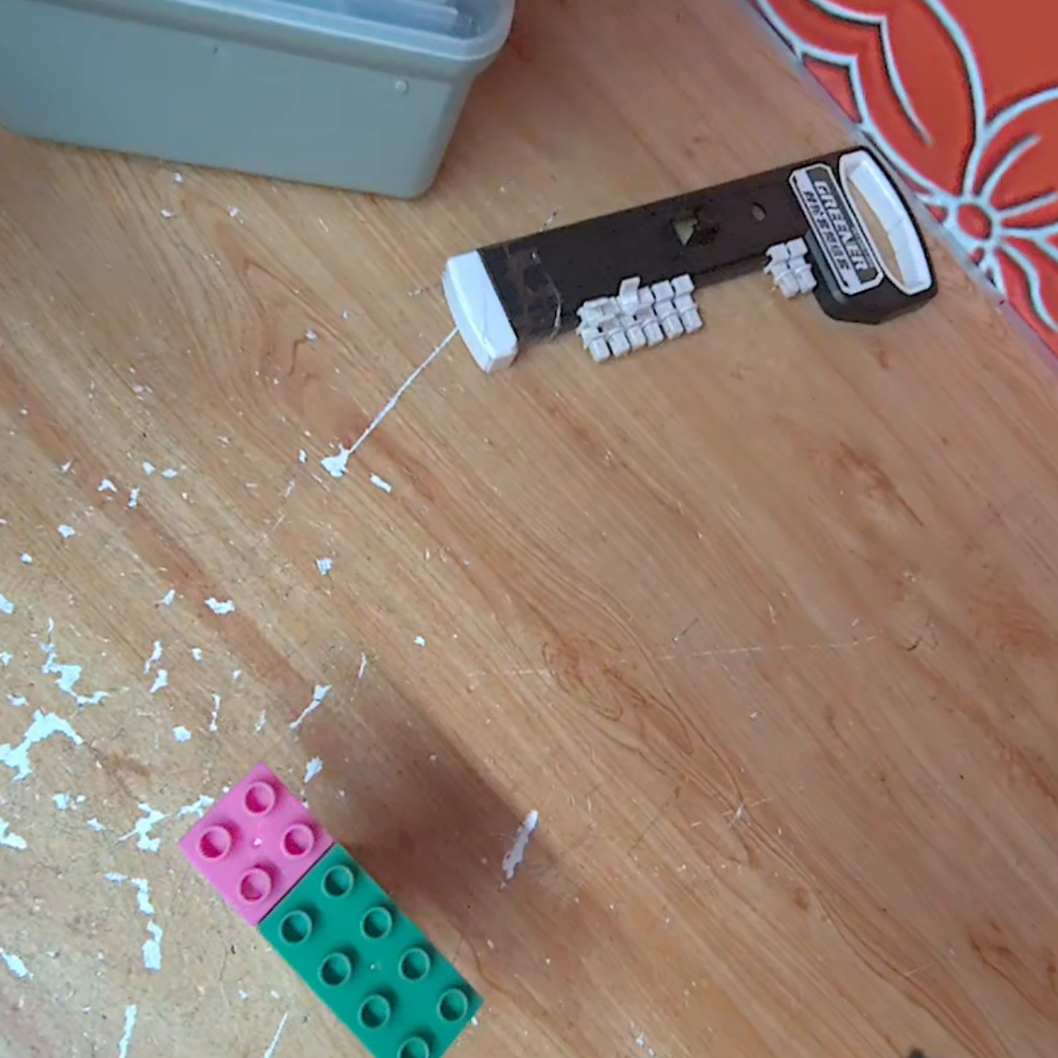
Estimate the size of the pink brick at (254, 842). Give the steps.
Physical size ~ 3.1 cm
Opposite edges: (216, 804), (295, 883)
Size in the image = sqrt((295 - 216)**2 + (883 - 804)**2) = 112 px
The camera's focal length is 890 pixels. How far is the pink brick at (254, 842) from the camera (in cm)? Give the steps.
Distance from the camera = focal length * physical size / size in the image = 890 * 3.1 / 112 = 24.6 cm
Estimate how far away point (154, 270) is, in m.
0.389
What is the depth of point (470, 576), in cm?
40.0
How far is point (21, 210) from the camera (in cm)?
37.7
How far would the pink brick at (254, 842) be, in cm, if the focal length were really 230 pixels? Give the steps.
Distance from the camera = focal length * physical size / size in the image = 230 * 3.1 / 112 = 6.4 cm
